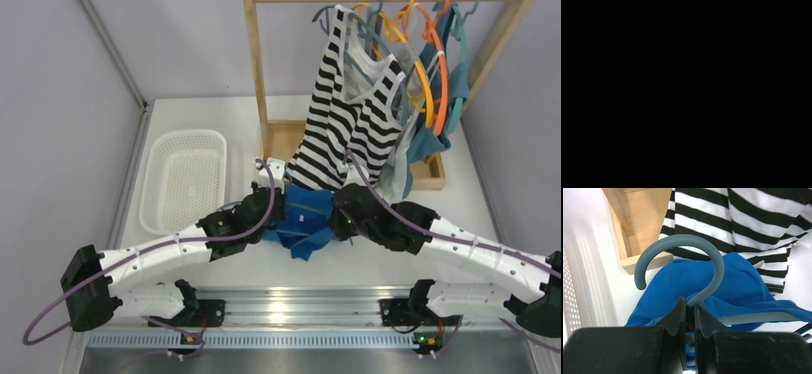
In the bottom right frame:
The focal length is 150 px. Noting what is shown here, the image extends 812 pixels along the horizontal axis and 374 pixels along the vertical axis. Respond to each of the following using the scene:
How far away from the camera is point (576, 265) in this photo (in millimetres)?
331

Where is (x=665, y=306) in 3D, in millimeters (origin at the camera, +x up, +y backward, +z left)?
(-47, -279, 43)

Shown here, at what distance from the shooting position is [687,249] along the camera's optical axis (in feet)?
0.962

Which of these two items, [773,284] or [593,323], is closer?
[593,323]

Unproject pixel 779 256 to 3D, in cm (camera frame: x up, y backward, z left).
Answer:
(5.3, -32.3, -19.2)

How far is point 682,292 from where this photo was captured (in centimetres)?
28.0

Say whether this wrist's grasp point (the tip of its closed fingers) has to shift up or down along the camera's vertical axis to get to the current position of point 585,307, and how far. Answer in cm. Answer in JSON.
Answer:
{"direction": "down", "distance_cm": 3.5}

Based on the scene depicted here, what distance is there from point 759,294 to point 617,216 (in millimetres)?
308

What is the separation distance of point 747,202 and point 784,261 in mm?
169

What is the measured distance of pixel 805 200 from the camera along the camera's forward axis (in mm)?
209

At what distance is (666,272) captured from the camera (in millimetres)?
285

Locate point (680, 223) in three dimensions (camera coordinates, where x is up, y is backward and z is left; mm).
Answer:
(109, -282, 17)

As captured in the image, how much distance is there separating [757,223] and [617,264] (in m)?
0.292

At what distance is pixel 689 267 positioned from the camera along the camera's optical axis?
27.8 centimetres

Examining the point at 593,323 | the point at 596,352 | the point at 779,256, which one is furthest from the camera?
the point at 779,256

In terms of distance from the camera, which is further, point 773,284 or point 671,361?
point 773,284

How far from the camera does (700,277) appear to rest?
27.5 cm

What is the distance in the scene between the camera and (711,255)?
0.094m

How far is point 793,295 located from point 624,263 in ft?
1.220

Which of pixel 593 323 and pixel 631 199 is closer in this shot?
pixel 593 323

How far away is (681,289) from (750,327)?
0.450ft

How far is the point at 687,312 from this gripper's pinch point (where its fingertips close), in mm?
46

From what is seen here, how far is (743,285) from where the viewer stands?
0.899ft

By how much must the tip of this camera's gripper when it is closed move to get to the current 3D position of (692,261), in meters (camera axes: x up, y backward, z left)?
(0.056, -0.132, -0.005)

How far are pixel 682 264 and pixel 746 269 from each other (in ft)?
0.388

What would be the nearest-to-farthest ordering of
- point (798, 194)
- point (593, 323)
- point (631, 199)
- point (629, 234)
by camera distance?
point (798, 194), point (593, 323), point (629, 234), point (631, 199)

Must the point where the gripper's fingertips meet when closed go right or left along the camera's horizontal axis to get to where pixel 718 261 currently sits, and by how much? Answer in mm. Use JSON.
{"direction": "right", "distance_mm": 18}
